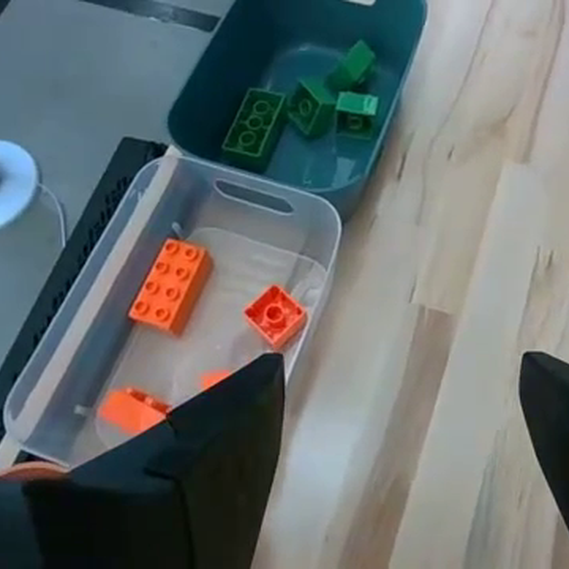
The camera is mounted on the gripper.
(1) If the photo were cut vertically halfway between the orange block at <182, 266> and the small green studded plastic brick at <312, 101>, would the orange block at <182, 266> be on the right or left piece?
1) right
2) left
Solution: 2
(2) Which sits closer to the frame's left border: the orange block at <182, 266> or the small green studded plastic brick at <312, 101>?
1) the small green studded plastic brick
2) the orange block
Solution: 2
